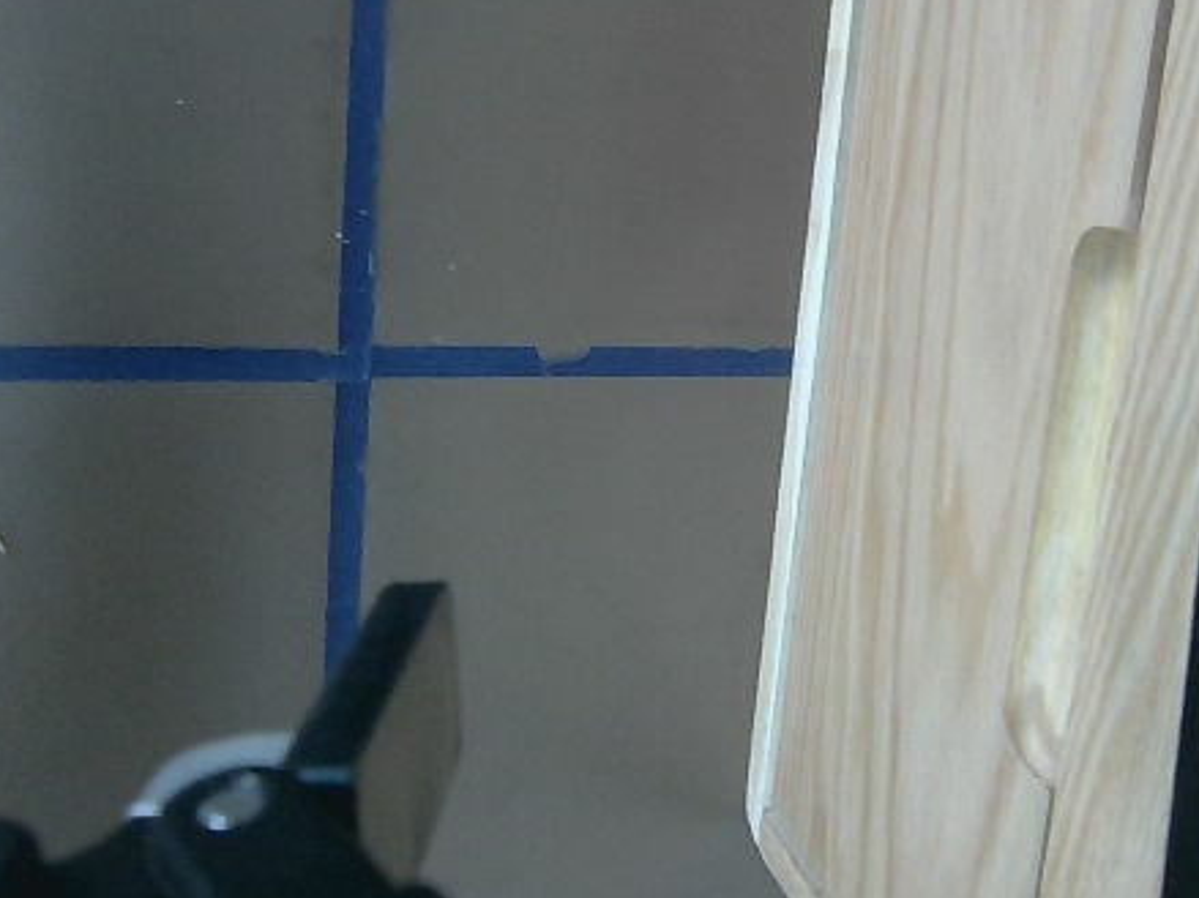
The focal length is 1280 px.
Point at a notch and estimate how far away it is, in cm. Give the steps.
Pixel: (1077, 476)
Opposite edges: (1029, 764), (1111, 230)
Size in the image = sqrt((1111 - 1029)^2 + (764 - 230)^2) = 540 px
Actual size ≈ 12.2 cm
Distance = focal length * actual size / size in the image = 1280 * 12.2 / 540 = 28.9 cm
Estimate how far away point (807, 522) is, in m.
0.413
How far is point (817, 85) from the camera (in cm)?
41.0
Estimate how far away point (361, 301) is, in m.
0.375
